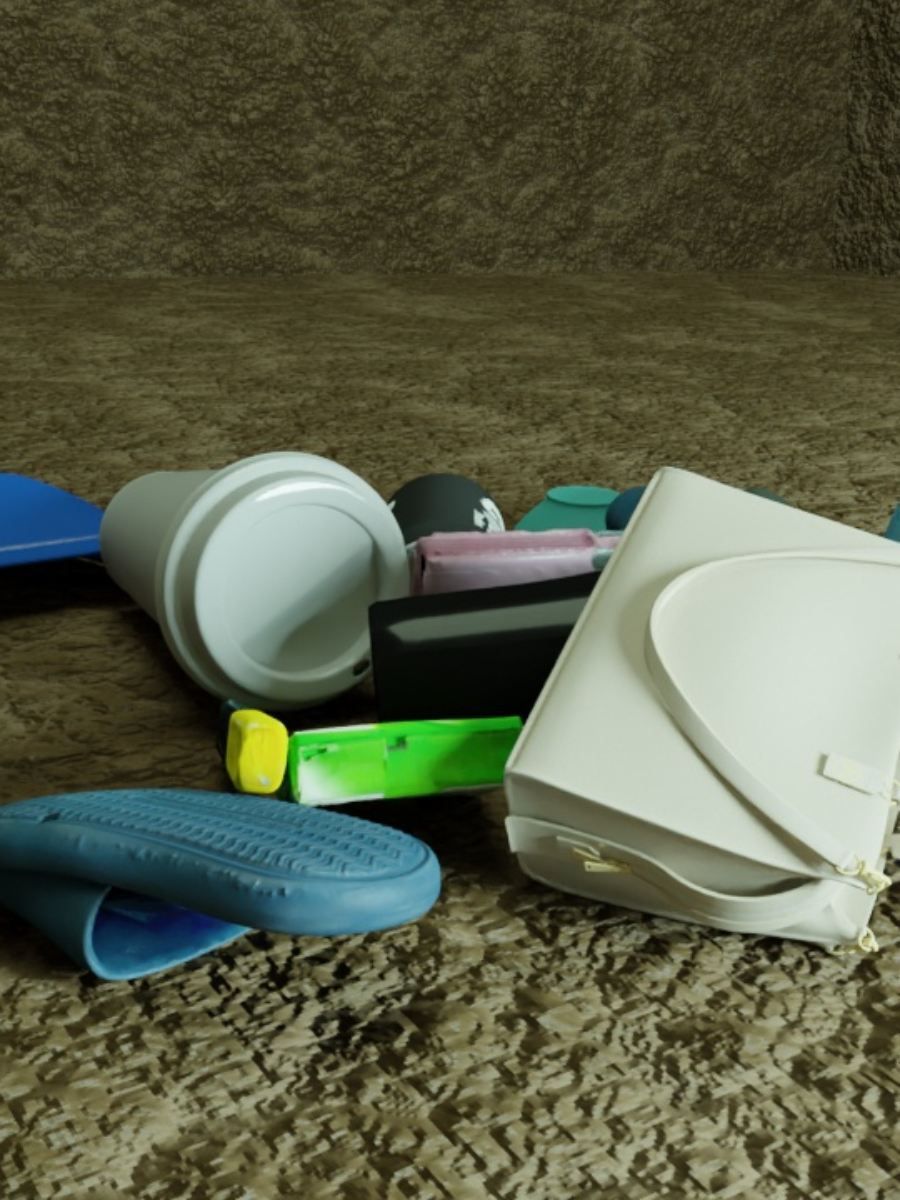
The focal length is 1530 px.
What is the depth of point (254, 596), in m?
0.772
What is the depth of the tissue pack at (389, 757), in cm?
64.1
